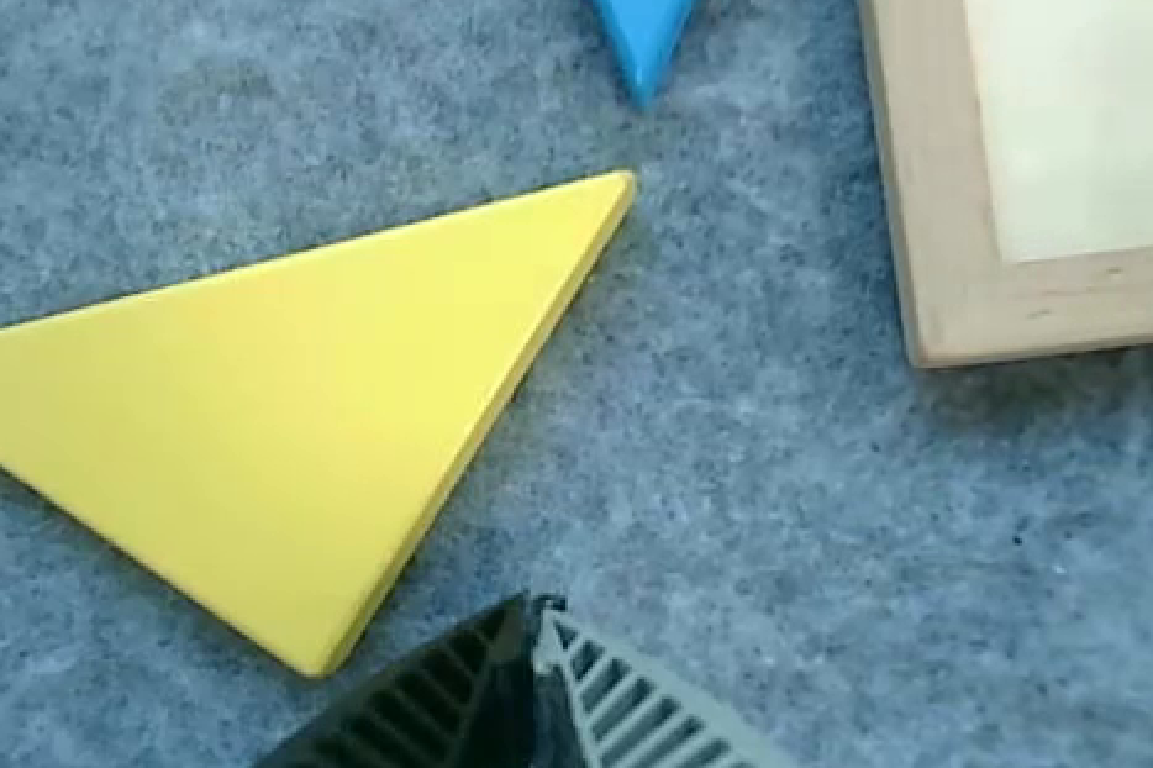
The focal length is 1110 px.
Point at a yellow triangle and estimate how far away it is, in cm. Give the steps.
Location: (262, 425)
Endpoints: (251, 268), (348, 648)
Apparent span = sqrt((348 - 251)**2 + (648 - 268)**2) = 392 px
Actual span ~ 4.4 cm
Depth = focal length * actual span / apparent span = 1110 * 4.4 / 392 = 12.5 cm
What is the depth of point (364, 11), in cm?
13.5
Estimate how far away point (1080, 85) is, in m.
0.117
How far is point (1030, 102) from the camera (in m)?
0.118
